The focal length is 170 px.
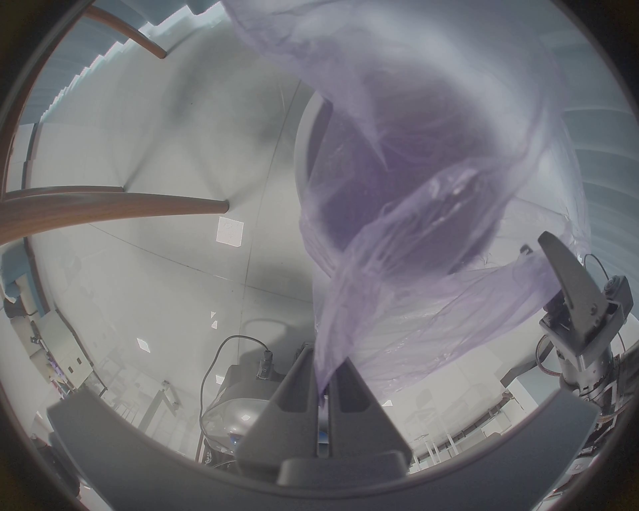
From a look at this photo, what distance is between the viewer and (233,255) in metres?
0.385

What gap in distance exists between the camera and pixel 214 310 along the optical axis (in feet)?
1.415

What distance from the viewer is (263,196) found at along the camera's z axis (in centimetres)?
35.0

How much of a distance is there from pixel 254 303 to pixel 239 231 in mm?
190

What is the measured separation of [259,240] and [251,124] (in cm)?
25.7

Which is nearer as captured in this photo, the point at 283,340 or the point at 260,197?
the point at 260,197

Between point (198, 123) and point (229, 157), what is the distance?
13.1 centimetres

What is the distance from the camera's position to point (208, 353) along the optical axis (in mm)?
483

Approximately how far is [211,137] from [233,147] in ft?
0.211

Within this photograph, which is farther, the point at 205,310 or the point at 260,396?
the point at 205,310

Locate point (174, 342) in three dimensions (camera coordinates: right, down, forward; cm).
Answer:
(-52.7, 31.8, 47.2)

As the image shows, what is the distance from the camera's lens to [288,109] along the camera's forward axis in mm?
291

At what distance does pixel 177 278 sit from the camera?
399 millimetres

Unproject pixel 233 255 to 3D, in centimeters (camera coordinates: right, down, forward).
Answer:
(-20.5, 0.0, 38.6)

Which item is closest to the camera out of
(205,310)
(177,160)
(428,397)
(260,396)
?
(260,396)

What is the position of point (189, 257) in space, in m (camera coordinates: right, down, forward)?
(-0.336, 0.006, 0.383)

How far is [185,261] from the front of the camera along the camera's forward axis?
38.6 centimetres

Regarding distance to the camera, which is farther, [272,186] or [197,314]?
[197,314]

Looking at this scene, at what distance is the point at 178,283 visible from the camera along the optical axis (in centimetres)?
40.5

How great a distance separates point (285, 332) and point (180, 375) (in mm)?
612

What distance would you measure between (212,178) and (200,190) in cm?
4.1

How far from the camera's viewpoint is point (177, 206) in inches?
7.54

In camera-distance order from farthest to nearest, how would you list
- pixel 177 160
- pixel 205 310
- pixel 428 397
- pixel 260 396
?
pixel 428 397
pixel 205 310
pixel 177 160
pixel 260 396
